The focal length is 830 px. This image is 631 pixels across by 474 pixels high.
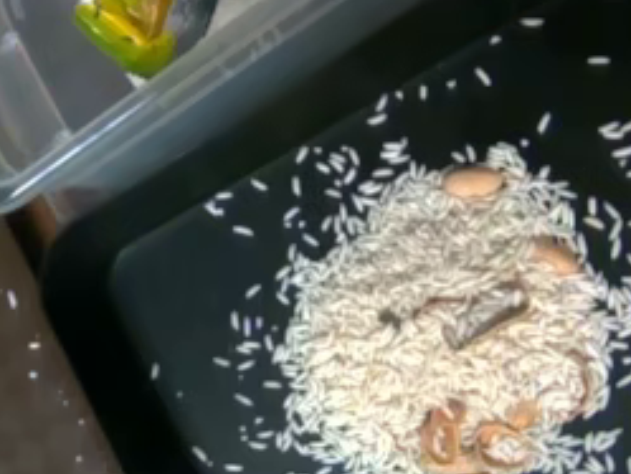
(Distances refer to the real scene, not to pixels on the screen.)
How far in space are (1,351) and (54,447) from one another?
4.4cm

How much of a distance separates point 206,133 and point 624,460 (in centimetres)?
16.7

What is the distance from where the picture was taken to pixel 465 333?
0.937 feet

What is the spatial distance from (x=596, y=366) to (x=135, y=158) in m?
0.159

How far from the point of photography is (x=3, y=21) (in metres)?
0.310

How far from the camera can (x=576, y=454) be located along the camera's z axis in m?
0.280

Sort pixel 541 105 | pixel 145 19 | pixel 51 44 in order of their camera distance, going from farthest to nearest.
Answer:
1. pixel 51 44
2. pixel 541 105
3. pixel 145 19

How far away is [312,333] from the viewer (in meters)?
0.294

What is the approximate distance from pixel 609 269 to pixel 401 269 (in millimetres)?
62

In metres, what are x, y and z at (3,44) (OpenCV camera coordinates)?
(-0.121, -0.076, 0.309)

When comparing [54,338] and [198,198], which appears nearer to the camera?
[54,338]

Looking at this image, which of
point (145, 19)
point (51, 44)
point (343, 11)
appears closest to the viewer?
point (343, 11)

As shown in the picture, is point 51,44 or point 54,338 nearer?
point 54,338

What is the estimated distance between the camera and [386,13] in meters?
0.265

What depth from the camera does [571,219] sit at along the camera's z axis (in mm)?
284

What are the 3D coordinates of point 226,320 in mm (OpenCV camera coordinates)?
(-33, 30, 299)

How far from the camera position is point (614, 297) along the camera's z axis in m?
0.281

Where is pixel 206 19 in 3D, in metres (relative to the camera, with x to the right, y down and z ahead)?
(-0.036, -0.070, 0.269)

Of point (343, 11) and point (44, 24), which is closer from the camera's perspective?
point (343, 11)

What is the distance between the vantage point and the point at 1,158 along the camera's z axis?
249 mm

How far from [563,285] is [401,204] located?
5.6 centimetres

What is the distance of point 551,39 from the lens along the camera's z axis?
0.943ft

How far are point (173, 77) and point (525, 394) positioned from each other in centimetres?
15.5
